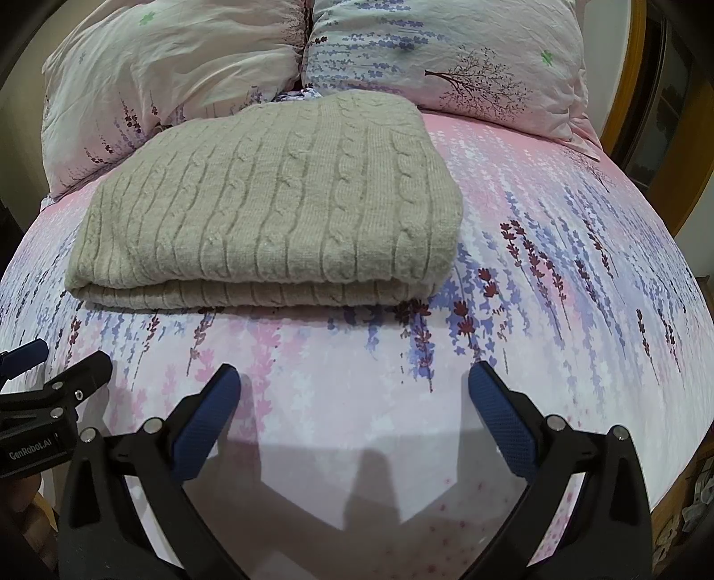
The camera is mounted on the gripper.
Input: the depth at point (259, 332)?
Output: approximately 0.119 metres
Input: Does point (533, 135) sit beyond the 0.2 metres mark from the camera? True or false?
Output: true
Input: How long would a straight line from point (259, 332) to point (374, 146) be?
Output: approximately 0.105 metres
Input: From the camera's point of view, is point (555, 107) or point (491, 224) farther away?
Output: point (555, 107)
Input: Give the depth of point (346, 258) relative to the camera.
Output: approximately 0.098 metres
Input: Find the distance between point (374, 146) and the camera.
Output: approximately 0.123 metres
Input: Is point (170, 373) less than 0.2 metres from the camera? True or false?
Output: true
